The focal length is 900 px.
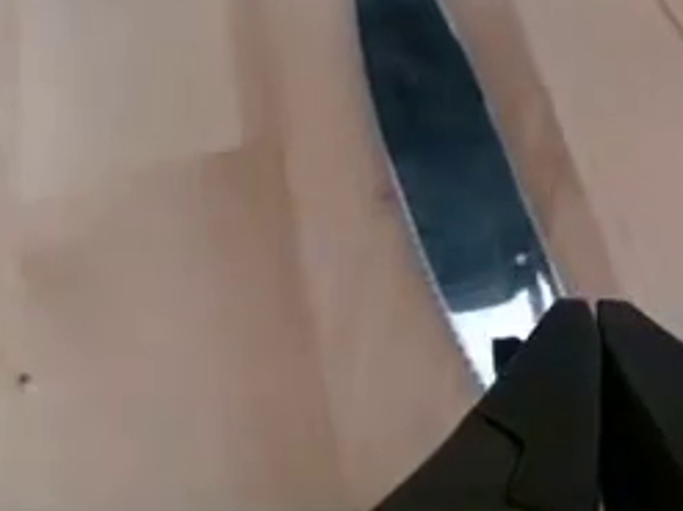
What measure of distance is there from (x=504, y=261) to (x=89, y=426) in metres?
0.065

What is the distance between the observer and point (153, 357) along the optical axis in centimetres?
14.4

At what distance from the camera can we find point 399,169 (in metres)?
0.142

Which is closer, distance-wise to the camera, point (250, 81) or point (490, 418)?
point (490, 418)

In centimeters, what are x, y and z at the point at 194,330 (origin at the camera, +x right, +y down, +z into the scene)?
(-2.1, 1.1, 14.4)

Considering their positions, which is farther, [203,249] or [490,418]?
[203,249]

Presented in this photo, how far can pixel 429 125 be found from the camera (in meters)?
0.145

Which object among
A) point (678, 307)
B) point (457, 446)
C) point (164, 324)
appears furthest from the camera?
point (164, 324)

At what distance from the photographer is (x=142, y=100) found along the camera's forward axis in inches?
6.50

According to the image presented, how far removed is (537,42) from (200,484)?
0.088 m

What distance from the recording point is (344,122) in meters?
0.152

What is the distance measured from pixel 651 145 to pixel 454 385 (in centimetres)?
4.9

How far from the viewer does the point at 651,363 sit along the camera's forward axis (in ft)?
0.269

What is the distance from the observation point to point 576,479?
64 millimetres

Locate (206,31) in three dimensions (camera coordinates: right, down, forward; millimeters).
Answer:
(-24, -41, 168)

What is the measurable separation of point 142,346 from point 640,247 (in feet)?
0.253

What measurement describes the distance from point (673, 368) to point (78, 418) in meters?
0.094

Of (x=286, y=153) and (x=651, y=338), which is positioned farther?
(x=286, y=153)

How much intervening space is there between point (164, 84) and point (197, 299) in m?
0.043

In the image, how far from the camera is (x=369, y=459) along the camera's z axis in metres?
0.128

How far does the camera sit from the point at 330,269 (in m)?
0.141

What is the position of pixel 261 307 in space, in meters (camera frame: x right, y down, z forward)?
(-0.011, 0.008, 0.142)

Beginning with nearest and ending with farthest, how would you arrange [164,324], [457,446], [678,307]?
[457,446]
[678,307]
[164,324]
